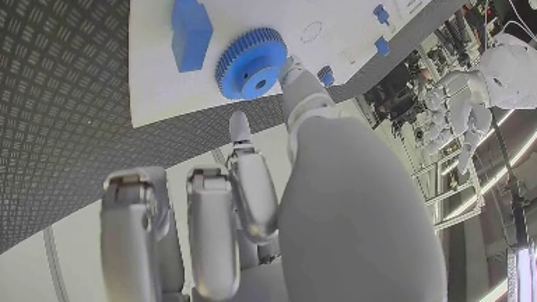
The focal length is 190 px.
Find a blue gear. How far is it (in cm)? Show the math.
Location: (252, 63)
Opposite edges: (223, 94), (280, 37)
Size in pixels = sqrt((280 - 223)^2 + (94 - 37)^2) = 81 px
True size: about 5.7 cm
Distance from the camera = focal length * true size / size in pixels = 190 * 5.7 / 81 = 13.4 cm
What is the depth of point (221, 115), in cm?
22.7
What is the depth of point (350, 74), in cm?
38.4
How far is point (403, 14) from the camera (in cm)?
23.3
